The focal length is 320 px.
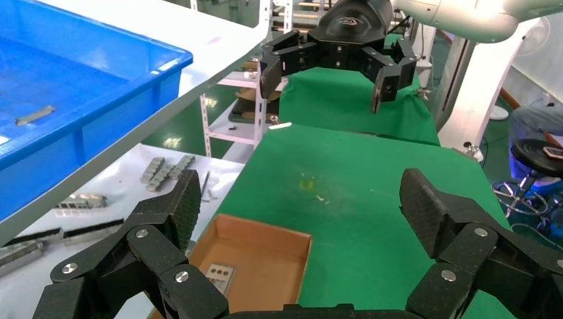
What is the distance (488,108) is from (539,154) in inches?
13.73

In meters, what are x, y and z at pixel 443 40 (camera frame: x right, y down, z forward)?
(2.628, -1.941, 5.118)

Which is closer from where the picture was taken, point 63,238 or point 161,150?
point 63,238

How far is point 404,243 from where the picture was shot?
24.38 inches

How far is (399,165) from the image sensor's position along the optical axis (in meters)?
0.842

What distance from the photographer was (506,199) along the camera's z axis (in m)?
2.072

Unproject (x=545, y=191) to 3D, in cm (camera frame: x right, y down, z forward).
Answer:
(158.0, 19.3, 189.2)

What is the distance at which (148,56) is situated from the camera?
448 mm

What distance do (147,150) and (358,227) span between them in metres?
0.724

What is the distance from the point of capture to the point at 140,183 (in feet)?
2.882

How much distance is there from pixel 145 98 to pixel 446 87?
1.916 metres

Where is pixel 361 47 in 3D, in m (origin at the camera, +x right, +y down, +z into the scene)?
(0.079, -0.110, 0.310)

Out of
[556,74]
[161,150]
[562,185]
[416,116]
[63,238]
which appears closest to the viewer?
[63,238]

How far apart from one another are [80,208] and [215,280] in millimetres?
487

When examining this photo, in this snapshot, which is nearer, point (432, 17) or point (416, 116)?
point (432, 17)

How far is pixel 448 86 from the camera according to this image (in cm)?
183.9

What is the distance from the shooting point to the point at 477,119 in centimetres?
181.1

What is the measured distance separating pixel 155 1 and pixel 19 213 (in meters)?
0.748

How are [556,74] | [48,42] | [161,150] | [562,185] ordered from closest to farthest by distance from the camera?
[48,42] < [161,150] < [562,185] < [556,74]

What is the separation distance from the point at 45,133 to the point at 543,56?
377.1cm

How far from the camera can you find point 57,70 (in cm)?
44.6

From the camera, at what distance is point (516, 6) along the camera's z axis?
1.609ft

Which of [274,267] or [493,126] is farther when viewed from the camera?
[493,126]
